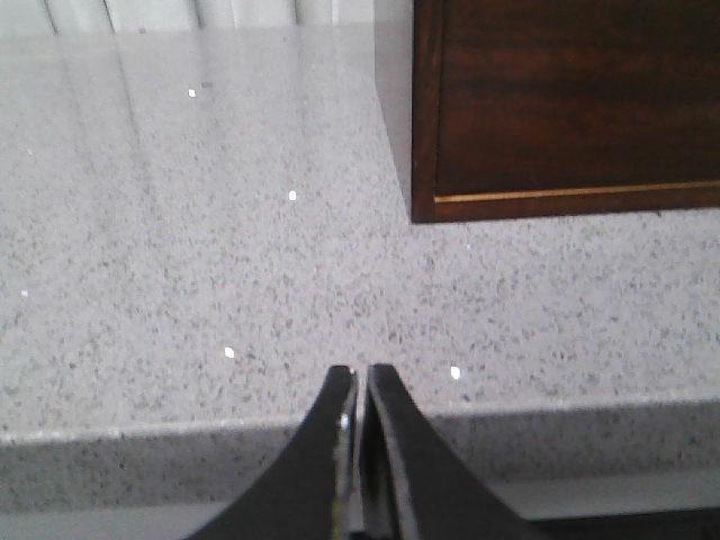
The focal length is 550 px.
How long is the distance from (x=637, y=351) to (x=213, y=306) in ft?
0.564

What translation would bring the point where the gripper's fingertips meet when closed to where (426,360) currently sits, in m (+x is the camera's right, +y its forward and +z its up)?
(0.025, 0.094, -0.010)

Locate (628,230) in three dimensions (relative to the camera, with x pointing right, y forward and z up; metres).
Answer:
(0.134, 0.280, 0.009)

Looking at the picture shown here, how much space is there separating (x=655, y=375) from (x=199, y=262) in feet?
0.660

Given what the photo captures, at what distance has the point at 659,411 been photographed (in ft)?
0.625

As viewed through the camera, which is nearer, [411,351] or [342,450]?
[342,450]

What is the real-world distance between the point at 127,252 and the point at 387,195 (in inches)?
5.69

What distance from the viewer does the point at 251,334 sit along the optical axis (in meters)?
0.227

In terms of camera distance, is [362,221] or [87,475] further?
[362,221]

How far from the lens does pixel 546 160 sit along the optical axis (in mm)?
277

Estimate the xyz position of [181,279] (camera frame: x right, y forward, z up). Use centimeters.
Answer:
(-8.4, 26.1, -1.5)

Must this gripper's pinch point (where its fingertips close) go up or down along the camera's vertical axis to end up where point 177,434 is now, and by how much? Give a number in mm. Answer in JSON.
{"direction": "down", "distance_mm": 31}

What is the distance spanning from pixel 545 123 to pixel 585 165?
0.033 m

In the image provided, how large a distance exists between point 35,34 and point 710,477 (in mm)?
885

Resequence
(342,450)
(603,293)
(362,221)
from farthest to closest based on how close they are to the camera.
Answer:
(362,221) > (603,293) > (342,450)

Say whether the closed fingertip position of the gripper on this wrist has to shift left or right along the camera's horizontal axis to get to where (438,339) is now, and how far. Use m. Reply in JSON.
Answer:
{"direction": "right", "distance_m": 0.031}

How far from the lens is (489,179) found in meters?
0.283

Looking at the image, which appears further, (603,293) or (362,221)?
(362,221)

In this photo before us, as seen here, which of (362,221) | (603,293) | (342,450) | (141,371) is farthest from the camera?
(362,221)

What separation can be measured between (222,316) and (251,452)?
6.4 centimetres

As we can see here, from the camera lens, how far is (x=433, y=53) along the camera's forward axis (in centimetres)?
24.5

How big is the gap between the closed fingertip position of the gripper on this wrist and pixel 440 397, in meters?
0.086

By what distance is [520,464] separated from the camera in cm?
20.0

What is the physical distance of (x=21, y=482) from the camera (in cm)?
19.8

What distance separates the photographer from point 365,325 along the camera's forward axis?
0.749 feet

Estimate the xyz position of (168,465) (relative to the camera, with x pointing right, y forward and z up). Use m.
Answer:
(-0.067, 0.196, -0.076)

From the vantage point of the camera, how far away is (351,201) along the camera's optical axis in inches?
12.57
